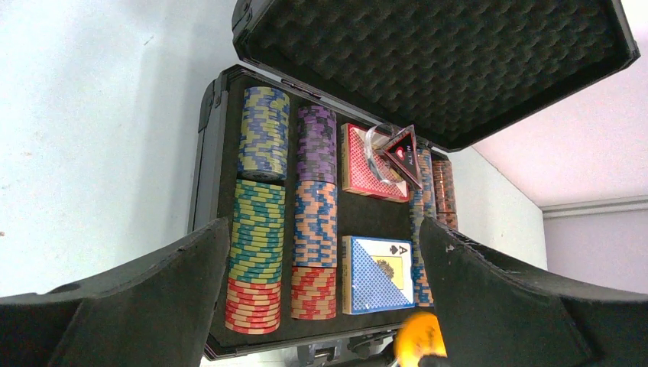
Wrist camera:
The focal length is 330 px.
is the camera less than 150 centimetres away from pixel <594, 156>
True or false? true
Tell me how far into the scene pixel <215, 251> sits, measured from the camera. Estimated at 12.9 centimetres.
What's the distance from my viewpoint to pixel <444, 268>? Around 11.7 centimetres.
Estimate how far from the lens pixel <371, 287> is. Depth: 29.1 centimetres.
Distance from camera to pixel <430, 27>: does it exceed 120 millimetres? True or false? true
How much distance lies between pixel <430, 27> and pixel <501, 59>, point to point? Around 10.0 centimetres.
